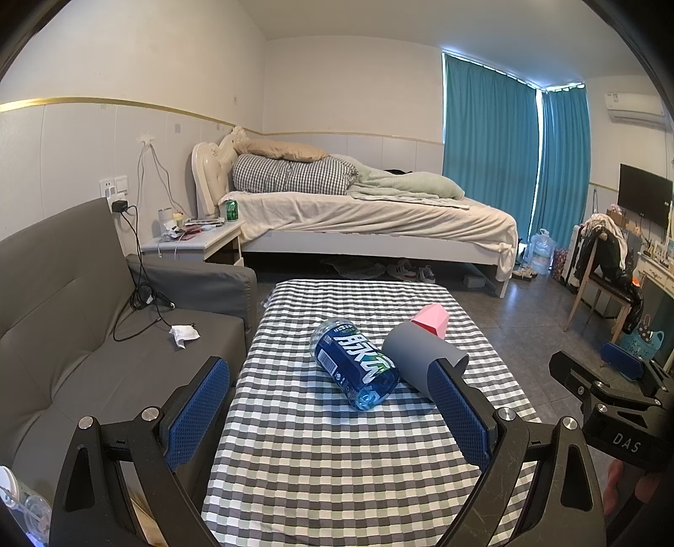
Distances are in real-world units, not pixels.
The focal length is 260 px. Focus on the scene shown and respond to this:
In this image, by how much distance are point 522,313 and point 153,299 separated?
2090 millimetres

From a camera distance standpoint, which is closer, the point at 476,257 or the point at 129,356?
the point at 129,356

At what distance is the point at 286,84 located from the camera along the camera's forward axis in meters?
2.266

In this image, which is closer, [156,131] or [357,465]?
[357,465]

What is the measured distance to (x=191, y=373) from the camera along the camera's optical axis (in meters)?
0.568

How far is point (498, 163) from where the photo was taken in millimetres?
2475

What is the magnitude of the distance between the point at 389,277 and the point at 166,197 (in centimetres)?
152.8

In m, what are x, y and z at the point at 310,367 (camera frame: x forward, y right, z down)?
(0.345, -0.023, 0.109)

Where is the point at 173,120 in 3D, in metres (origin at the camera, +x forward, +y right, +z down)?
(1.043, -0.867, -0.944)

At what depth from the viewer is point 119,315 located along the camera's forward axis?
711mm

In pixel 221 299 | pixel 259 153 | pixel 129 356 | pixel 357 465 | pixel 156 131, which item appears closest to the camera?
pixel 357 465

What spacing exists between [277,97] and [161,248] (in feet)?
7.926

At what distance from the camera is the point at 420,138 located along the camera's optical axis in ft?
8.146

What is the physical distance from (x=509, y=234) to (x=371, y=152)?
1814 mm

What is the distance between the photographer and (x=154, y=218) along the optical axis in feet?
3.566

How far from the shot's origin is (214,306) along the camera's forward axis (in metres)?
0.831

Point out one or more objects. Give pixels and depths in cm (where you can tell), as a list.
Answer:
- blue drink bottle [356,364]: 26.7 cm
- checked table [320,455]: 22.5 cm
- grey cup [415,349]: 28.8 cm
- bed [362,211]: 144.9 cm
- grey sofa [84,320]
- pink faceted cup [430,321]: 34.9 cm

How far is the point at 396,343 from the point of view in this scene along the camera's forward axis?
1.006 feet
